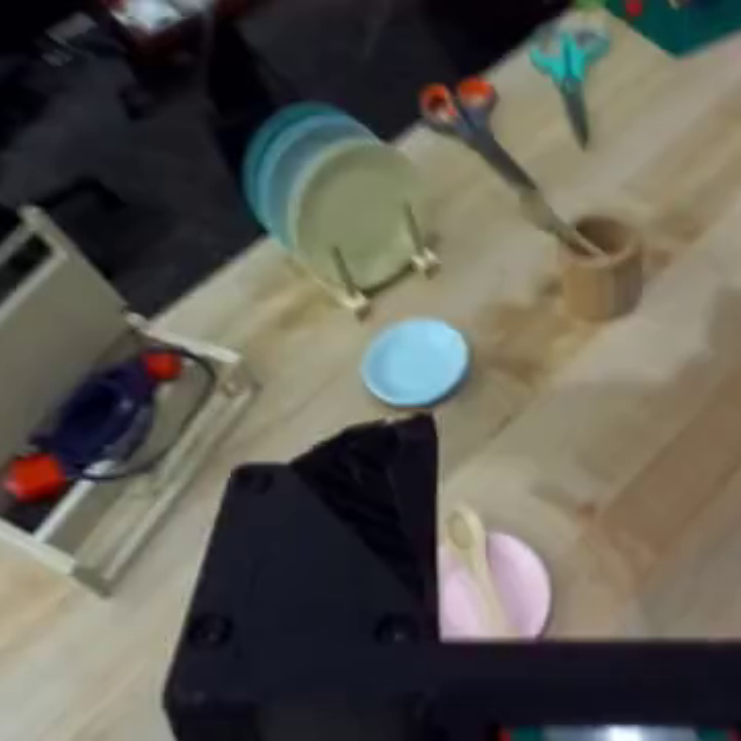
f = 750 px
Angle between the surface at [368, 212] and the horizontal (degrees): 76°
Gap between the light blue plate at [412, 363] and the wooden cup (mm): 77 millimeters
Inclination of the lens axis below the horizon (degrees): 48°
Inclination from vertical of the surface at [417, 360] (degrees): 86°
